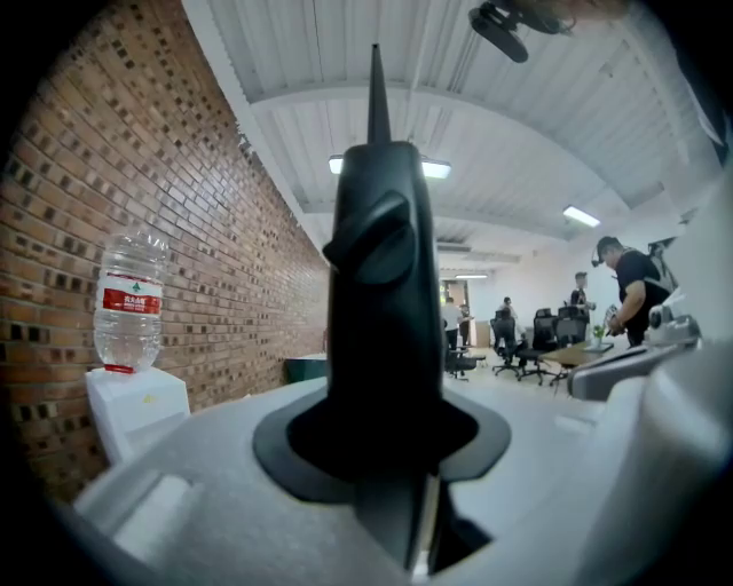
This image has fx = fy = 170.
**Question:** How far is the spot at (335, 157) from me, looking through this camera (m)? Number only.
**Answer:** 1.20

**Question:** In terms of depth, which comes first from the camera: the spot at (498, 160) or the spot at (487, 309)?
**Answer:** spot at (498, 160)

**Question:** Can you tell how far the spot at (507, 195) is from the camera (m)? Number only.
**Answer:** 1.81

